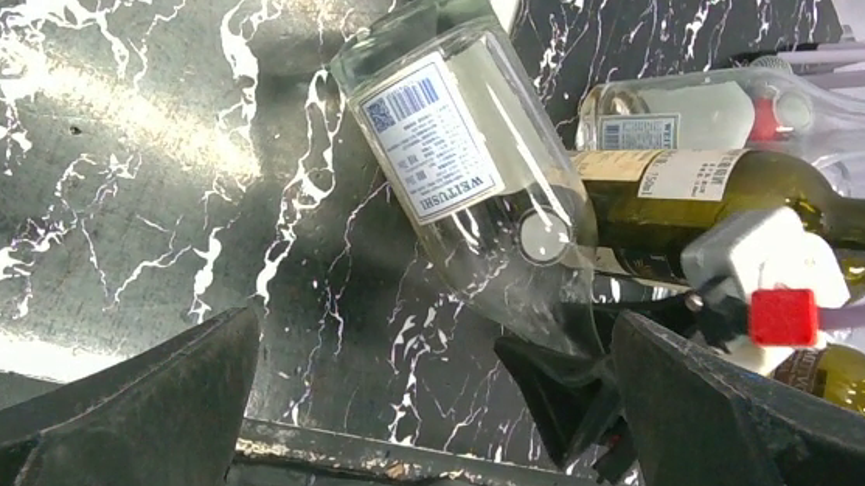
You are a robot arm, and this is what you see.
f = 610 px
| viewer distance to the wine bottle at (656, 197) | 32.1 cm |
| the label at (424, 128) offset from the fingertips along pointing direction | 12.9 cm |
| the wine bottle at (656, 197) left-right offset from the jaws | right: 11.5 cm |
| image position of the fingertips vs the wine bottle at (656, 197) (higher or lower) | lower |
